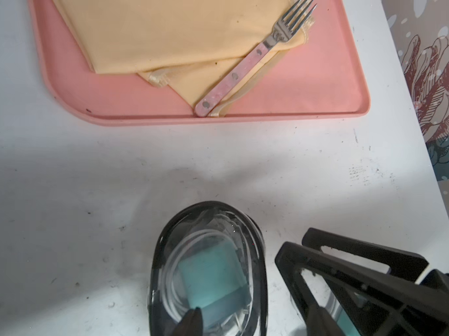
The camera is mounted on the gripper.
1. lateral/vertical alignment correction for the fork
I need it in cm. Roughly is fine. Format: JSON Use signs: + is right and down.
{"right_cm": 4, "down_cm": -14}
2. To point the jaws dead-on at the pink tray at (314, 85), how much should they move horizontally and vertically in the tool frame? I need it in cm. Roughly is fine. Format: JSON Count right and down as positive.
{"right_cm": 8, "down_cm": -7}
